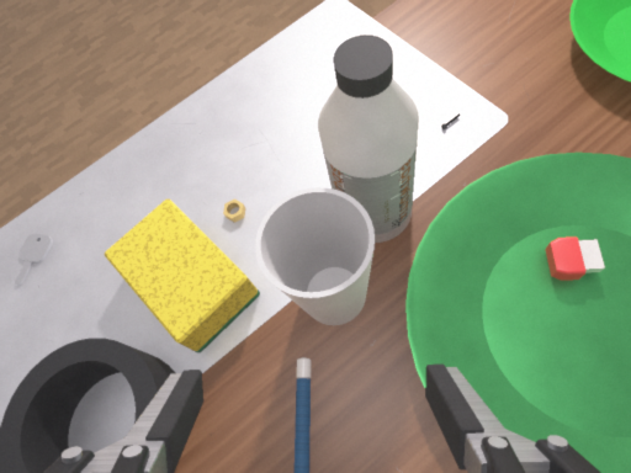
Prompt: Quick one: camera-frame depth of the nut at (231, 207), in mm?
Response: 392 millimetres

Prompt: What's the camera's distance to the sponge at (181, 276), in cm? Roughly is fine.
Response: 33 centimetres

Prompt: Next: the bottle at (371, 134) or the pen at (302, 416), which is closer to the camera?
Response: The bottle

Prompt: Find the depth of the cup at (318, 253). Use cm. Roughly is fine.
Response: 33 centimetres

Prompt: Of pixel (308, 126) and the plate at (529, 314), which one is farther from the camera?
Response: Pixel (308, 126)

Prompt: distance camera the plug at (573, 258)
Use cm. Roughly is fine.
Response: 31 centimetres

